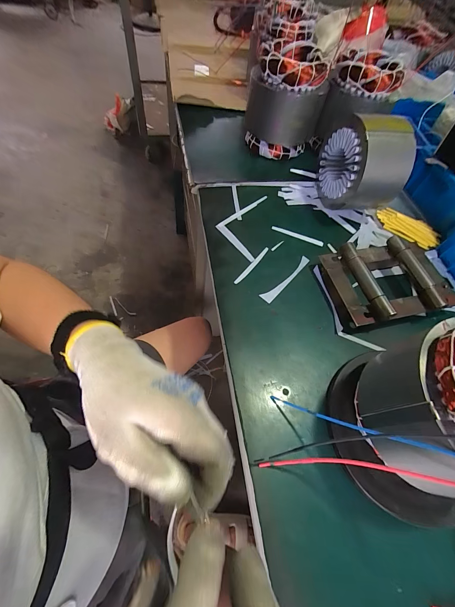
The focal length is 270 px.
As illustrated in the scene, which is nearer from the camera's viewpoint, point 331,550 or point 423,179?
point 331,550

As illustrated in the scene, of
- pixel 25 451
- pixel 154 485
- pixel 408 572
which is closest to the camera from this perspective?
pixel 154 485

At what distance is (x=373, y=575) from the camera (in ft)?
0.90

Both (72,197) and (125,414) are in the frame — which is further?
(72,197)

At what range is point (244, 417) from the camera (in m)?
0.34

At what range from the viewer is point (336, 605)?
0.27 metres

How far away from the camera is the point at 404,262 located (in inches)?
17.54

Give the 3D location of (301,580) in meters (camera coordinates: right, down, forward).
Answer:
(0.076, 0.287, 0.278)

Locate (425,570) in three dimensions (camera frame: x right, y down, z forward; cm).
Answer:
(20.7, 28.0, 28.0)

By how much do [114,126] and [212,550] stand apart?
230.0cm

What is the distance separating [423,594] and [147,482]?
0.33 m

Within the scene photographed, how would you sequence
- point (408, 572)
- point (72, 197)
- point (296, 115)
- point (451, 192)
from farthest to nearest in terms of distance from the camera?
point (72, 197) > point (296, 115) > point (451, 192) > point (408, 572)

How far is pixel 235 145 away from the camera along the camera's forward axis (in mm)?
619

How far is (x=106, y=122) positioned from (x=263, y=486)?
7.519 ft

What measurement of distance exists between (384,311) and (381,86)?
0.44 metres

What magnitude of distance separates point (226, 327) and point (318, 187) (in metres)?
0.37

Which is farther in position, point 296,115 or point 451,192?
point 296,115

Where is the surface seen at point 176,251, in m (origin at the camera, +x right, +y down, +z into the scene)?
(-0.282, -0.286, 1.476)

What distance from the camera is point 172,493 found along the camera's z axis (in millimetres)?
163

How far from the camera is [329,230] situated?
514 millimetres

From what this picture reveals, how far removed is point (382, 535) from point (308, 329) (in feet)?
0.81

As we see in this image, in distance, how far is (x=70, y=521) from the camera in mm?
288

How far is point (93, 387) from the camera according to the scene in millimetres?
184
